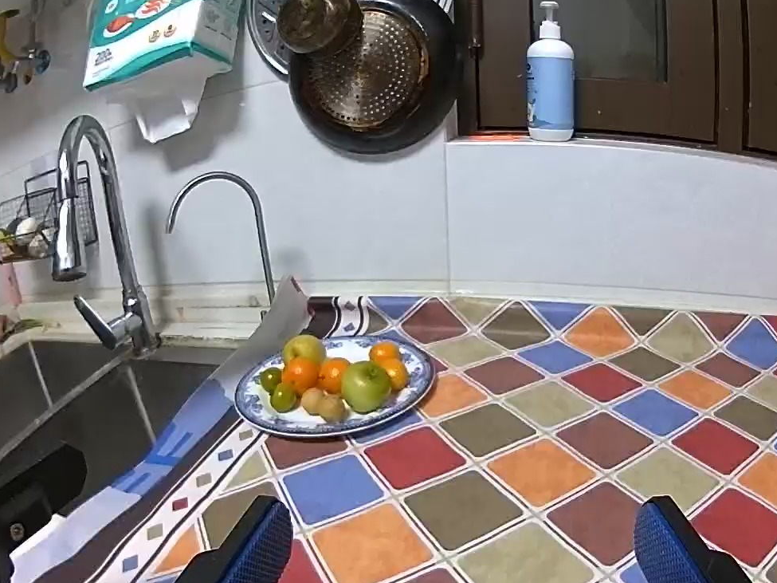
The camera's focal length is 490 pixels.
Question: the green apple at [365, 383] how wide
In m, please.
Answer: 0.048

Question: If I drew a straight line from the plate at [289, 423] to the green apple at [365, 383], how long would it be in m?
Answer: 0.084

